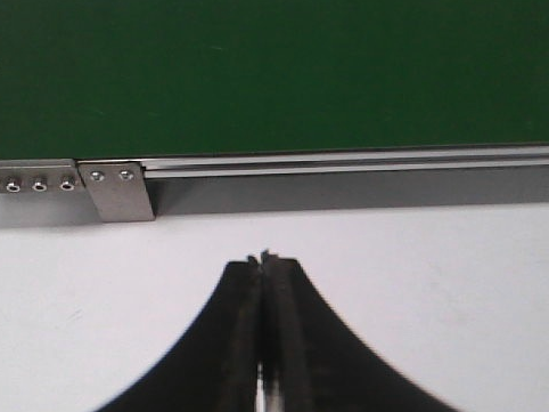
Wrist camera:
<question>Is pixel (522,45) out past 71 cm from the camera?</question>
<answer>no</answer>
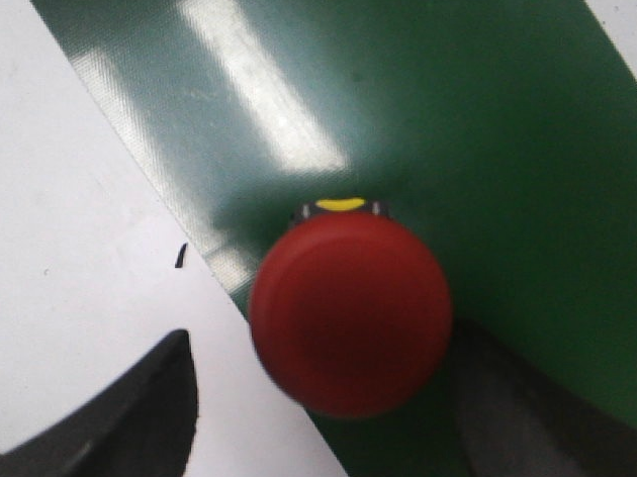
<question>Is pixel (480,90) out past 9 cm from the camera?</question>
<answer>yes</answer>
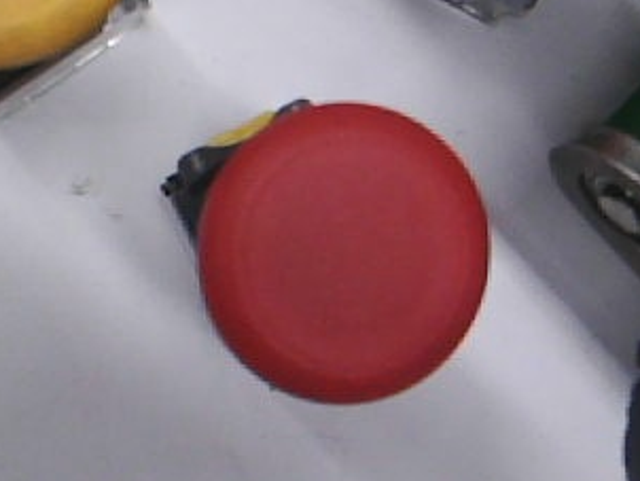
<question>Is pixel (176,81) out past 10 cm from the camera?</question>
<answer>yes</answer>
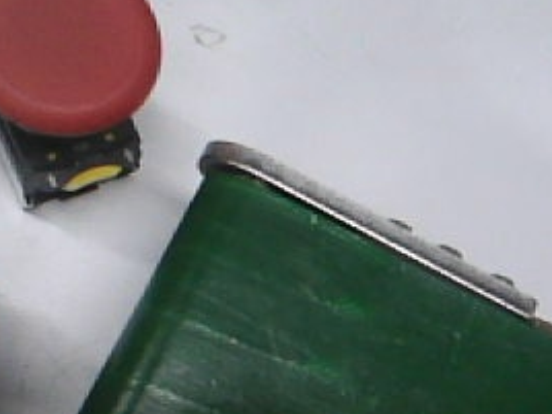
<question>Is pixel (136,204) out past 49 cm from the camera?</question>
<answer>no</answer>
